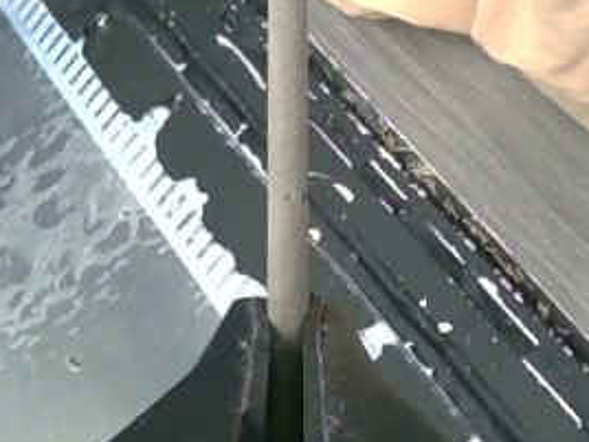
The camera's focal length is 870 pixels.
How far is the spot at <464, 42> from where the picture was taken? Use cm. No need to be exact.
Roughly 44 centimeters
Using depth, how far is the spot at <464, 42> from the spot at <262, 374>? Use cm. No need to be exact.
Roughly 36 centimeters
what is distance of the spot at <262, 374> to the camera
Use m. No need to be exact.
Roughly 0.11 meters
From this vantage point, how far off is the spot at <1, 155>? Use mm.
Roughly 570 millimeters
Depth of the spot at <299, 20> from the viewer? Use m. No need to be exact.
Roughly 0.13 meters
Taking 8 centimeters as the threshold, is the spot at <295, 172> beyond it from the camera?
Yes
